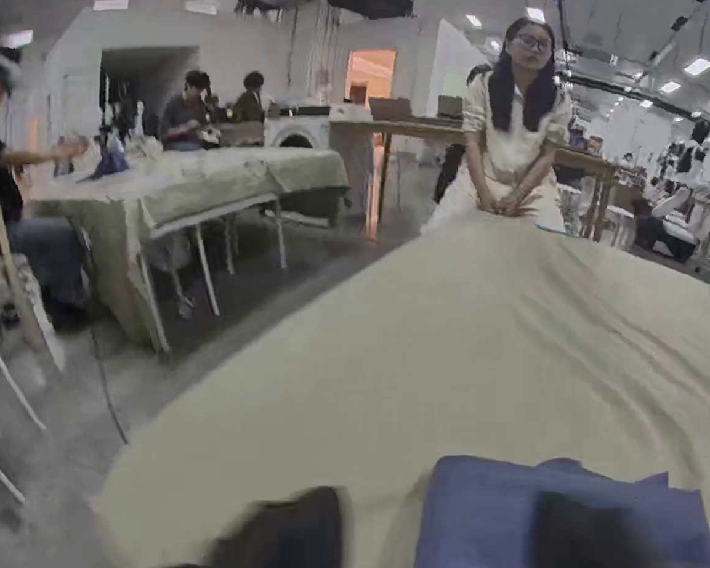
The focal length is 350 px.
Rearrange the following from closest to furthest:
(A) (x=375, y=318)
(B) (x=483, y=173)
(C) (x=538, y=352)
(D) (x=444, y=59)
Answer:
(C) (x=538, y=352), (A) (x=375, y=318), (B) (x=483, y=173), (D) (x=444, y=59)

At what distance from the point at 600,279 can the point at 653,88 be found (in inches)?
317.47

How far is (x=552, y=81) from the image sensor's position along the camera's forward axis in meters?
1.079

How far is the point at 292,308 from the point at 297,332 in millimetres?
1045

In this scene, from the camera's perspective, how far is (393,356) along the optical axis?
0.393 m

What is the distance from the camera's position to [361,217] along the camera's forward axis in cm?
281.3

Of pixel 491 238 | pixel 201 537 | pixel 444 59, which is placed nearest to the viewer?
pixel 201 537

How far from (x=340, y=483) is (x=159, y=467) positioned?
163 mm

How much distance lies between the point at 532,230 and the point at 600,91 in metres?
7.422

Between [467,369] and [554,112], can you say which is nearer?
[467,369]

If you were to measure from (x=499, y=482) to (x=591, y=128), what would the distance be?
8101 mm

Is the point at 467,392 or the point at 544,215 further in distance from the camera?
the point at 544,215

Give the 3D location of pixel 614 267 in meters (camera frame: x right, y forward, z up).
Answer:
(0.647, 0.721, 0.066)

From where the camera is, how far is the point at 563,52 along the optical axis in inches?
222.19

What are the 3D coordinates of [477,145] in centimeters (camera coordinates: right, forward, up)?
(44.1, 124.3, 55.2)

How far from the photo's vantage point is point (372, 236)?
2437 mm

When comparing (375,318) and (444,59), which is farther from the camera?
(444,59)

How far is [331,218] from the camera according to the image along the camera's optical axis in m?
1.937

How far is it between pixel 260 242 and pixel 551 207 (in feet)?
5.436

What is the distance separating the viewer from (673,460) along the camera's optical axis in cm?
21.3

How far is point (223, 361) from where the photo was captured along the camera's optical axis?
1131mm

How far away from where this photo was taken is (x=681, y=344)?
408 millimetres

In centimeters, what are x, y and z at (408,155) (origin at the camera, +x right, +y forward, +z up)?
(76.6, 535.3, 205.5)
